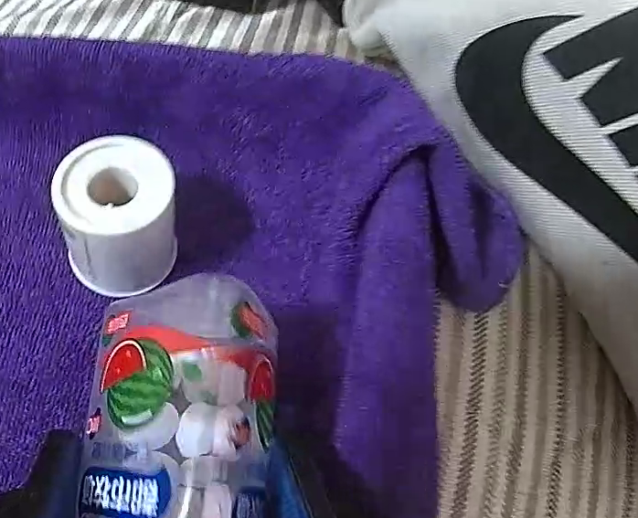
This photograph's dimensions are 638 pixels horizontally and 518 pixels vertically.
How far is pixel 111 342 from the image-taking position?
104 mm

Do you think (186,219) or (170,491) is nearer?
(170,491)

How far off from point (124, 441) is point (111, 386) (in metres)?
0.011

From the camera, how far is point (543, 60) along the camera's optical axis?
13.4 centimetres

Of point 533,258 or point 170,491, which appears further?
point 533,258

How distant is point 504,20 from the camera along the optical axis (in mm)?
139

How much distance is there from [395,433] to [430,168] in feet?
0.210

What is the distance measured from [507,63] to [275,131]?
67 millimetres

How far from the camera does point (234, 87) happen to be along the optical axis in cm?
14.3

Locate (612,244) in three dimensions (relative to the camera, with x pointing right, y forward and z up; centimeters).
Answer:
(7.9, 13.5, 0.5)

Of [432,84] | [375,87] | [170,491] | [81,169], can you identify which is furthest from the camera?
[432,84]

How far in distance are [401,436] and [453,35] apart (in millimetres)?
112

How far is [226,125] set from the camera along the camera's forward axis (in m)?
0.147

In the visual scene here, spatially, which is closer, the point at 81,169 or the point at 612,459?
the point at 81,169

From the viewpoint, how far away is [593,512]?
0.473ft

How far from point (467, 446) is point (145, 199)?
4.17 inches

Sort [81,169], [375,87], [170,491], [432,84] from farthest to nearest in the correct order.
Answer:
[432,84] → [375,87] → [81,169] → [170,491]

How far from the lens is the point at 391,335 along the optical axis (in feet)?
0.394

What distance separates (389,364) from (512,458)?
0.061 meters

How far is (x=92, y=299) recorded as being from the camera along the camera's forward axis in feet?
0.448

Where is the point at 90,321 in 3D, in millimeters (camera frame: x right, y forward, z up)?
(-58, 133, -16)

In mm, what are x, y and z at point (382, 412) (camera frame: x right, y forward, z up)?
(14, 112, -31)

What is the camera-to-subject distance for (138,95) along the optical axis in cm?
14.3
